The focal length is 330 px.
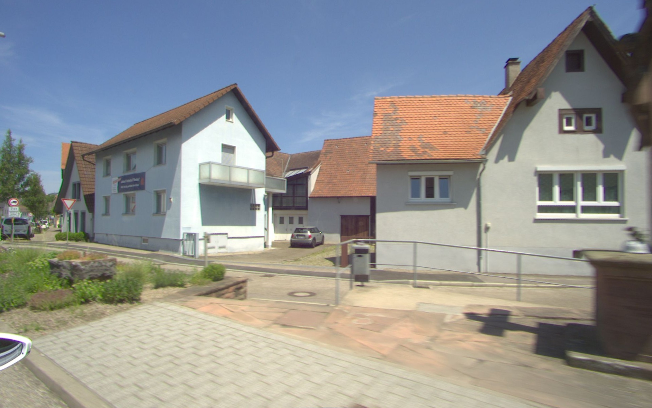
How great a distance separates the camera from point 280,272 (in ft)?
41.3

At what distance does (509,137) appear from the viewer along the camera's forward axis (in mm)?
12607

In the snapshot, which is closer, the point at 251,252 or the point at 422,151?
the point at 422,151

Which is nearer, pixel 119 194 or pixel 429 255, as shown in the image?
pixel 429 255

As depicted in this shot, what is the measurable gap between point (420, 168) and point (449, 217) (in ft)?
7.01

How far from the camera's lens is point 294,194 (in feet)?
92.1

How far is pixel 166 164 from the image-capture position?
17838 millimetres

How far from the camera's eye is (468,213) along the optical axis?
41.5 ft

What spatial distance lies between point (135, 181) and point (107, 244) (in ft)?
16.5

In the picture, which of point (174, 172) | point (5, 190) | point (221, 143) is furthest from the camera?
point (5, 190)

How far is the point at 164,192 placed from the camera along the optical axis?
1853 centimetres

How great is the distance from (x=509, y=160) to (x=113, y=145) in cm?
2177

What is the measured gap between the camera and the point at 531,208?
1236 cm

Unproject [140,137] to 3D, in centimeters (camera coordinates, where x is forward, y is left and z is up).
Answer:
(1884, 1049, 395)

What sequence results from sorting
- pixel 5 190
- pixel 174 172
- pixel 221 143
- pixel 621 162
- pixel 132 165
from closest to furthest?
pixel 621 162 < pixel 174 172 < pixel 221 143 < pixel 132 165 < pixel 5 190

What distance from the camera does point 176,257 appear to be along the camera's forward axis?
15.8 m

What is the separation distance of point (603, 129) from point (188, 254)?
18.1 metres

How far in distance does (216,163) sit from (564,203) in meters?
15.4

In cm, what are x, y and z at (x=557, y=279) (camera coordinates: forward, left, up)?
(1140, -791, -229)

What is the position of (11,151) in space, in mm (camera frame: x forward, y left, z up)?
(26535, 25098, 4501)

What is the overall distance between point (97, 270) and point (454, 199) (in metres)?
11.3

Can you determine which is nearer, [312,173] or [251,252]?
[251,252]

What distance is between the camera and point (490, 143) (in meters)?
12.4
